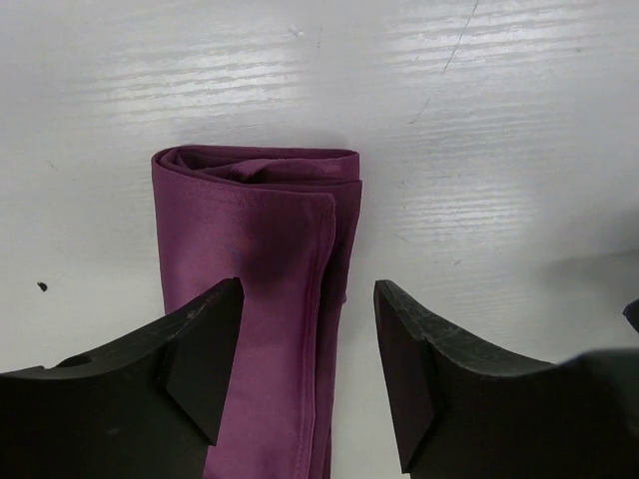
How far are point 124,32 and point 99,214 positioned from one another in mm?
81

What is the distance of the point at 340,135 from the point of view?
168 millimetres

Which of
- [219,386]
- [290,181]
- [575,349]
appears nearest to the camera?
[219,386]

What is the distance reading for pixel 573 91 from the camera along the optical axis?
160 mm

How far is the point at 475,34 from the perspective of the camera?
15.2cm

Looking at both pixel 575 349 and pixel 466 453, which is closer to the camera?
pixel 466 453

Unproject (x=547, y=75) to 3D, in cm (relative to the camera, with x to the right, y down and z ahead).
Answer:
(9.2, -6.9, 15.8)

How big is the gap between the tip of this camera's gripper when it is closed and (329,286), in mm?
23

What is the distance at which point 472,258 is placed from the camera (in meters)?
0.190

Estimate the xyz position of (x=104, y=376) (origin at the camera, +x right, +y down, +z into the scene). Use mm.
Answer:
(-34, 20, 60)

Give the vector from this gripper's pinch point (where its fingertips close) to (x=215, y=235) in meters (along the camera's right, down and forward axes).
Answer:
(-0.036, -0.020, 0.004)

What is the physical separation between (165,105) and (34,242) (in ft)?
0.323

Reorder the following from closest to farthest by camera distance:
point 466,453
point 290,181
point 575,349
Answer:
point 466,453 < point 290,181 < point 575,349

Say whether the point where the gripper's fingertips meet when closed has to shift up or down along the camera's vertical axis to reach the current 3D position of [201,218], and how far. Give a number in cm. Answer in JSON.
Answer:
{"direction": "up", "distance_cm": 2.7}

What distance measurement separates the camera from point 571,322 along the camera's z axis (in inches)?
8.00

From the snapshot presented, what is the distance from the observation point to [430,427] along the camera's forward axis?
7.8 centimetres

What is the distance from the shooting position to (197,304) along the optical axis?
115mm

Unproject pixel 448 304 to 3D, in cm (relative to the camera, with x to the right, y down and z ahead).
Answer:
(6.5, 3.1, 20.0)

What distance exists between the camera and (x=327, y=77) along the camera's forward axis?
159 mm

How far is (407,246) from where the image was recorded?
188mm

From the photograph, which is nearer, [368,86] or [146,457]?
[146,457]

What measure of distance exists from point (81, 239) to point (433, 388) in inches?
7.18

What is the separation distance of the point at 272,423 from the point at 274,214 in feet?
0.377

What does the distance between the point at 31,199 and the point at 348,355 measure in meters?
0.175

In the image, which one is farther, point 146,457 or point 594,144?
point 594,144

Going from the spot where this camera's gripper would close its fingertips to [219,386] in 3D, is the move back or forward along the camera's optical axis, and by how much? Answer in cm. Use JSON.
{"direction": "back", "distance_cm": 3.0}

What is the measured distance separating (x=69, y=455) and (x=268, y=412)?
151mm
